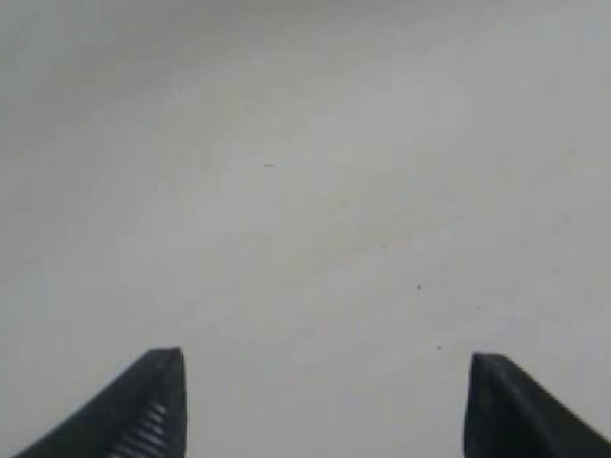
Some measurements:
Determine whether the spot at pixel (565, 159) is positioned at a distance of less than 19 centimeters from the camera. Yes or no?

No.

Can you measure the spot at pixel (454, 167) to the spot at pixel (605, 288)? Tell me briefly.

Around 8.7 centimeters.

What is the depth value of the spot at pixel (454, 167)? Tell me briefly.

About 30.2 centimeters.

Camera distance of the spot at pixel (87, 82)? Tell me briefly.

Roughly 33.1 centimeters.

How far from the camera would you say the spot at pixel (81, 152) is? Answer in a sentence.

The depth is 33.5 centimeters.

